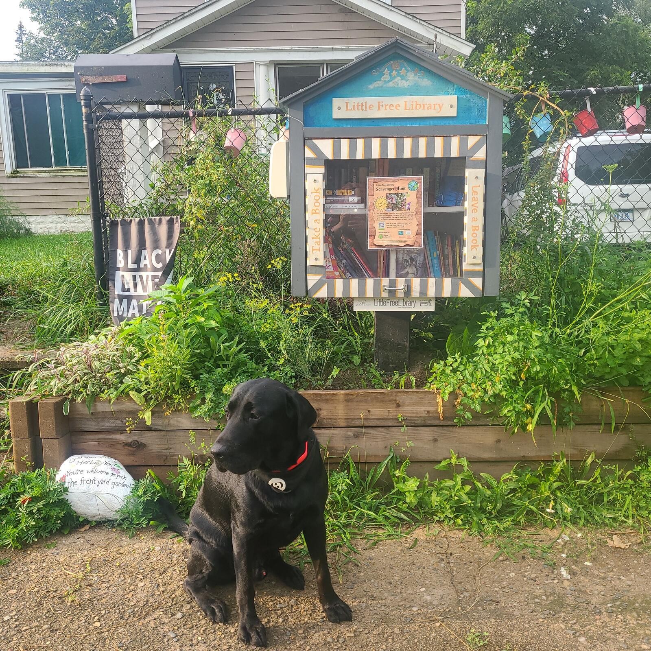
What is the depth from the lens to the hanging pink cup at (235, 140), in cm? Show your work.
Edges: (239, 129), (231, 155)
Actual size across the line of sight ≈ 21.1 cm
Size in the image = sqrt((239 - 231)^2 + (155 - 129)^2) = 27 px
Focal length ≈ 580 px
Distance from the camera = focal length * actual size / size in the image = 580 * 21.1 / 27 = 453.3 cm
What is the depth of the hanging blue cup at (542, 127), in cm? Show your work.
Edges: (541, 113), (542, 142)
Actual size across the line of sight ≈ 20.8 cm
Size in the image = sqrt((542 - 541)^2 + (142 - 113)^2) = 29 px
Distance from the camera = focal length * actual size / size in the image = 580 * 20.8 / 29 = 416.0 cm
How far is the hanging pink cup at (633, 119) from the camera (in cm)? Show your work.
Edges: (634, 105), (634, 134)
Actual size across the line of sight ≈ 21.6 cm
Size in the image = 134 - 105 = 29 px
Distance from the camera = focal length * actual size / size in the image = 580 * 21.6 / 29 = 432.0 cm
